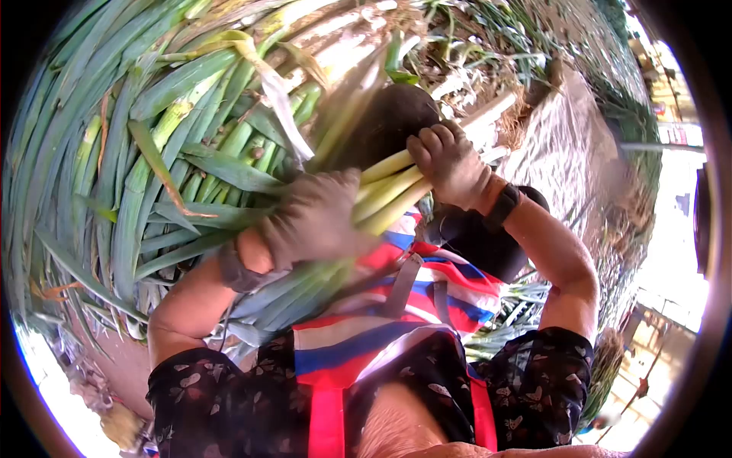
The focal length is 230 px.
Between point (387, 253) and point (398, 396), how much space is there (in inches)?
8.54

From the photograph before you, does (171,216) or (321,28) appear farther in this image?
(321,28)

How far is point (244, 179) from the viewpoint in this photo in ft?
0.88

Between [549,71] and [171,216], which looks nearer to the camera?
[171,216]

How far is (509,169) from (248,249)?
0.98m

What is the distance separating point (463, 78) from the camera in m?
0.68

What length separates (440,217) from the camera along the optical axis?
2.594ft

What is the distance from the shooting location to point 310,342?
21.2 centimetres

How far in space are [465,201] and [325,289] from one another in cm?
22.6

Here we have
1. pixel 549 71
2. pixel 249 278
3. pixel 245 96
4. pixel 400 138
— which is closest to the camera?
pixel 249 278

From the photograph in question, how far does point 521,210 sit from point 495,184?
52mm

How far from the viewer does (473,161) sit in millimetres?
277

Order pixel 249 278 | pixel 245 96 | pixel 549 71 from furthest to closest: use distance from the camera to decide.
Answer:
pixel 549 71 > pixel 245 96 > pixel 249 278

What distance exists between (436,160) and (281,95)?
0.691 ft

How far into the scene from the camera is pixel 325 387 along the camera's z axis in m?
0.16

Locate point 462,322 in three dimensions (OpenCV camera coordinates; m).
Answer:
(0.190, 0.176, 0.359)

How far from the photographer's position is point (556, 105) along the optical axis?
745 mm

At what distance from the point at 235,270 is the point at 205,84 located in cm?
20.9

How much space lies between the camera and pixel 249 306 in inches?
12.06

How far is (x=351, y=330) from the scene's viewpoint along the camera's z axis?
0.24m

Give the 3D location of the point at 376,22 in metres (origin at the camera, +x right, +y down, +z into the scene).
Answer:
(0.034, -0.331, 0.280)

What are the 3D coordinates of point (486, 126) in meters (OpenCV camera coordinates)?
(0.222, -0.164, 0.327)

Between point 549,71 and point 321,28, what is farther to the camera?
point 549,71
